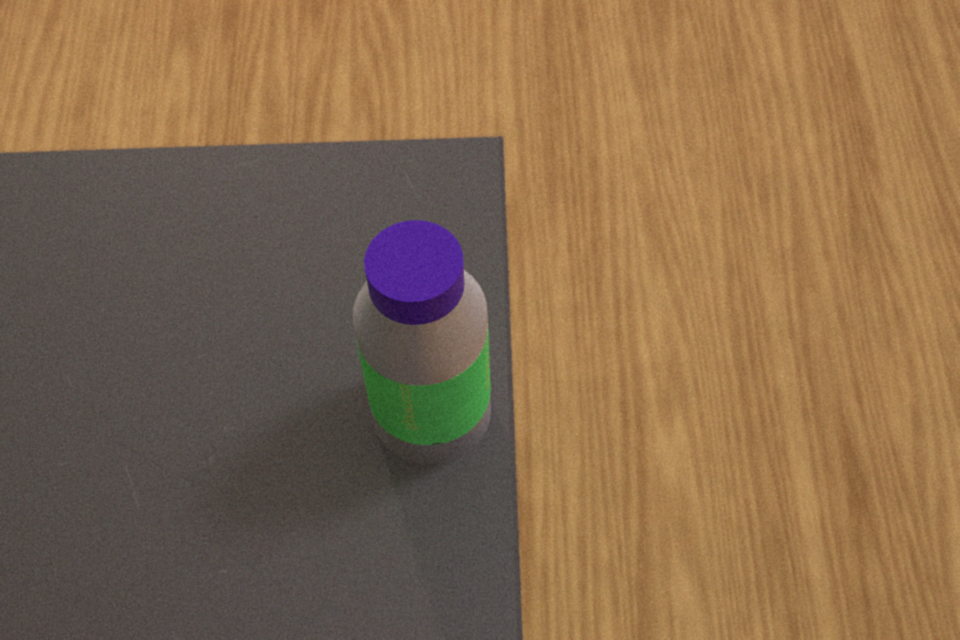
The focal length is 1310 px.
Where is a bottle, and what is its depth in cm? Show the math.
Location: (423, 344)
Edges: (357, 345), (488, 338)
Span in pixels = sqrt((488 - 357)^2 + (345 - 338)^2) = 131 px
Physical span ≈ 4.2 cm
Distance from the camera = focal length * physical span / span in pixels = 1310 * 4.2 / 131 = 42.0 cm
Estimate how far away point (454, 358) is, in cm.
41.0
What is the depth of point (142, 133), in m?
1.529
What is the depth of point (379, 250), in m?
0.398
